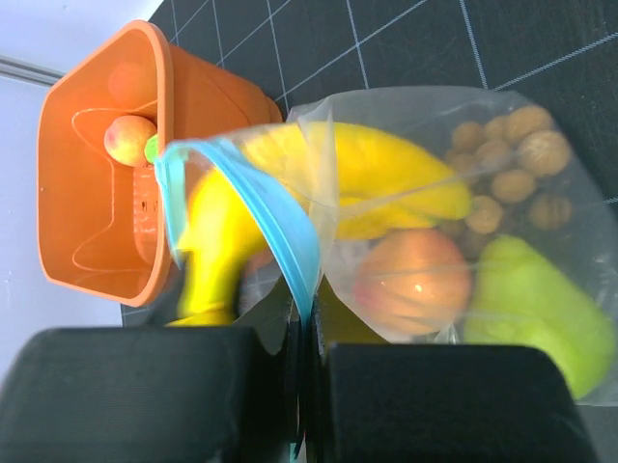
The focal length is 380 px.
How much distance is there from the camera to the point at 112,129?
0.569m

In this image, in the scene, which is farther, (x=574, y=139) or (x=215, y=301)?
(x=574, y=139)

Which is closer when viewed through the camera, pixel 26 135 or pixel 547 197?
pixel 547 197

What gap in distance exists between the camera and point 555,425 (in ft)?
0.097

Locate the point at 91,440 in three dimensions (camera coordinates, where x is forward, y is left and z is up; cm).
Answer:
(2.8, 1.7, -1.6)

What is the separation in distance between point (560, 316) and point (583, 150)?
0.385ft

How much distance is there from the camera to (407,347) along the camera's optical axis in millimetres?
34

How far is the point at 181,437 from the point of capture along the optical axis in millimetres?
29

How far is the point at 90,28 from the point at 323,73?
1.852ft

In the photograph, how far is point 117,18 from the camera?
0.701 metres

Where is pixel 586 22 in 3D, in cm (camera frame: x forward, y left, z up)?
(26.3, -19.4, 14.6)

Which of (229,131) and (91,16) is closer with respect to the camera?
(229,131)

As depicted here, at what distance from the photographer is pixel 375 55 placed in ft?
1.226

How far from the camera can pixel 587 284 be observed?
25.7 centimetres

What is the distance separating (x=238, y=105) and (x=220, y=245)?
0.281 m

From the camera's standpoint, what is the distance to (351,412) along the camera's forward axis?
31mm

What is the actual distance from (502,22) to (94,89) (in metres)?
0.490
